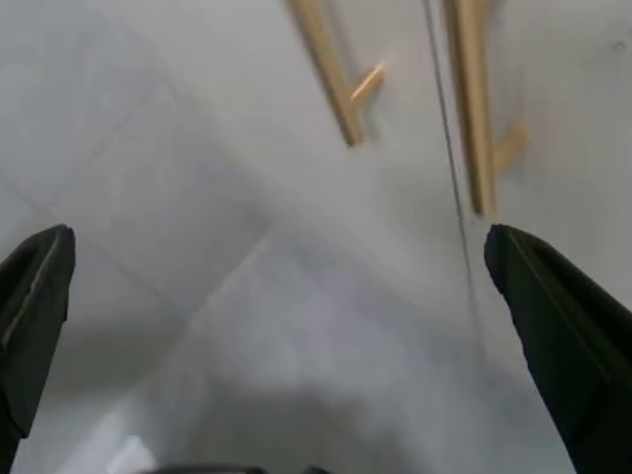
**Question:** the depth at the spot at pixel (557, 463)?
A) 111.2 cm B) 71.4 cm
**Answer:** B) 71.4 cm

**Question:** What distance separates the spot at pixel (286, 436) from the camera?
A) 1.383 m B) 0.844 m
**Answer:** B) 0.844 m

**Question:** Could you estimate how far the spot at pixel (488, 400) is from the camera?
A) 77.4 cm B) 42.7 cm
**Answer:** A) 77.4 cm

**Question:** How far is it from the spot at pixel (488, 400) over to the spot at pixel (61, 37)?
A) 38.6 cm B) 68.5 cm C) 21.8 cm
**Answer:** B) 68.5 cm

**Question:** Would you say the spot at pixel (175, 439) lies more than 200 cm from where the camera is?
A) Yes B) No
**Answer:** B) No

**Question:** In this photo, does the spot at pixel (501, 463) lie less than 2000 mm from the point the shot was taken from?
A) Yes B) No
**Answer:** A) Yes

